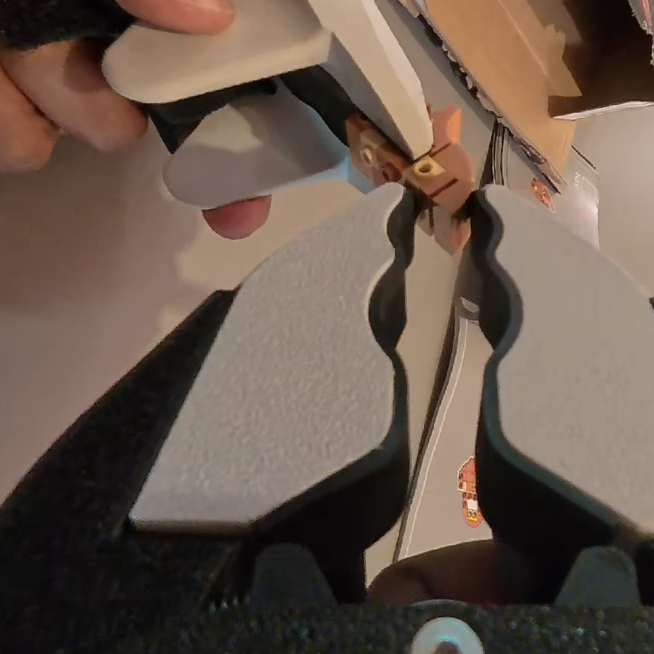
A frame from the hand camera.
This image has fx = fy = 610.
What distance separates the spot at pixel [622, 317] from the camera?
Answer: 8.4 cm.
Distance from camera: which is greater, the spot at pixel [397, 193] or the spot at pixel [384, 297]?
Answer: The spot at pixel [397, 193].
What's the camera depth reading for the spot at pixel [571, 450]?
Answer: 7.0 cm.
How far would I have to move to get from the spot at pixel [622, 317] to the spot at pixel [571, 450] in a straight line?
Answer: 2.6 cm.
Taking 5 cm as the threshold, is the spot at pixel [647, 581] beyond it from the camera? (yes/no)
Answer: Yes.
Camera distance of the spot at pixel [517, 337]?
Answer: 8.4 cm.
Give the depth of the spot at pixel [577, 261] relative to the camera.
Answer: 9.5 cm.
